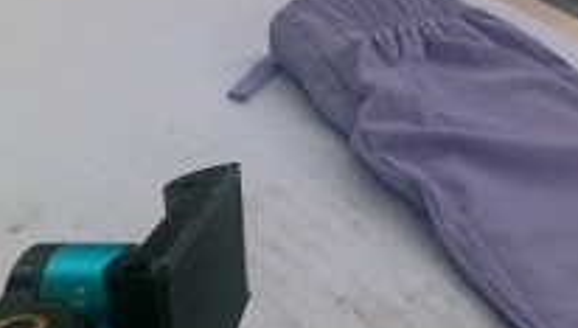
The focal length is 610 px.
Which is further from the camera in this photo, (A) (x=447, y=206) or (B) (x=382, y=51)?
(B) (x=382, y=51)

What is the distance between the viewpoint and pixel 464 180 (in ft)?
0.840

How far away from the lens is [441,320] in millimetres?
208

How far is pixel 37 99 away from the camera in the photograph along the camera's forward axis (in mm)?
279

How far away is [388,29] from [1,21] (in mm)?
196

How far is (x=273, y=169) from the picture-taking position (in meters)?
0.265

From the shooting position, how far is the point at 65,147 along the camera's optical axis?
25.6 centimetres

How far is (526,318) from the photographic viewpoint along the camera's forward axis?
0.202 meters

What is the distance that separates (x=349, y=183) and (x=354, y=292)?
0.064 metres

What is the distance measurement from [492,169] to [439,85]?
0.184ft

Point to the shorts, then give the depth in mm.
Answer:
(472, 147), 275 mm

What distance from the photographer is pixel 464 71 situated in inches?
12.20

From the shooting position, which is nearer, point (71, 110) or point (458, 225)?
point (458, 225)

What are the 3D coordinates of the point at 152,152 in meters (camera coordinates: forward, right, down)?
(0.261, -0.055, -0.004)

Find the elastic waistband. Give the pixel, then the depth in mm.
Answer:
[388,4], 318 mm

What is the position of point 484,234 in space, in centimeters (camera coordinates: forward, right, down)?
(23.1, 7.7, 2.7)

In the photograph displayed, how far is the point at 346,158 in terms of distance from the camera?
0.281 m

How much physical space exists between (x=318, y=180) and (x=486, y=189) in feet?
0.238

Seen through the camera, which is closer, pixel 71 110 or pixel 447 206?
pixel 447 206
